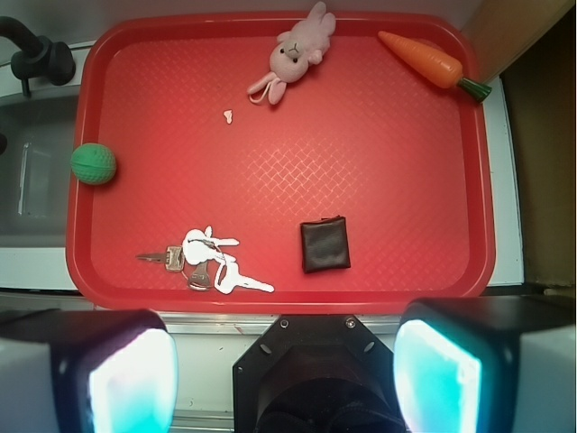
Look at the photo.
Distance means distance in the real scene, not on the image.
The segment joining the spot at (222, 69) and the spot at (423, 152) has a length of 24.1 centimetres.
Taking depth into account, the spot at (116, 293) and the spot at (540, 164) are 46.1 centimetres apart.
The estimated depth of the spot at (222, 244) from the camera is 30.9 centimetres.
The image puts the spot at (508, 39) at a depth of 26.0 centimetres.
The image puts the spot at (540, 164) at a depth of 28.3 centimetres.
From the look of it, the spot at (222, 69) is 33.1 centimetres from the camera.
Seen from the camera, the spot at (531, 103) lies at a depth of 28.7 centimetres.
